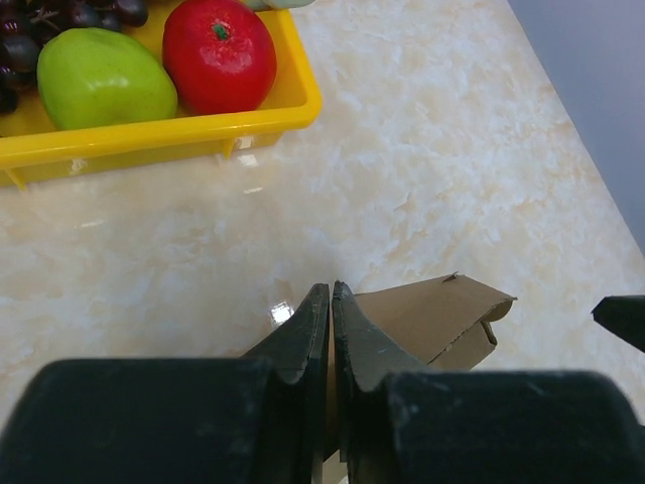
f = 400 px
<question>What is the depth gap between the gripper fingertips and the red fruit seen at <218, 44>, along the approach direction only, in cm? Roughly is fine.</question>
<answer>About 16 centimetres.</answer>
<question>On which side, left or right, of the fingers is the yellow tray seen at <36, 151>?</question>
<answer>Left.</answer>
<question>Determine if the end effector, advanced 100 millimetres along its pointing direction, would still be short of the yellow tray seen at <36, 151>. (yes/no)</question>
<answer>No.</answer>
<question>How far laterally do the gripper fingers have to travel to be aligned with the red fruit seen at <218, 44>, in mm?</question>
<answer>70 millimetres to the left.</answer>
